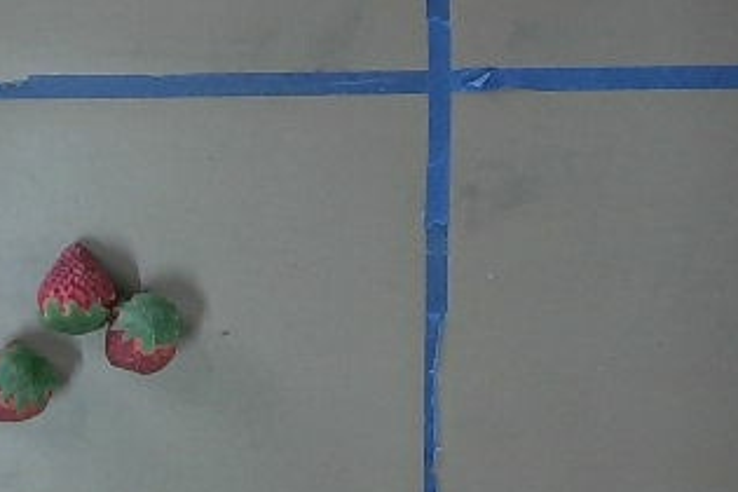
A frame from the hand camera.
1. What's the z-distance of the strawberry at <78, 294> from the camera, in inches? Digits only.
17.5
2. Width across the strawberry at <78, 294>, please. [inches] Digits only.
1.3
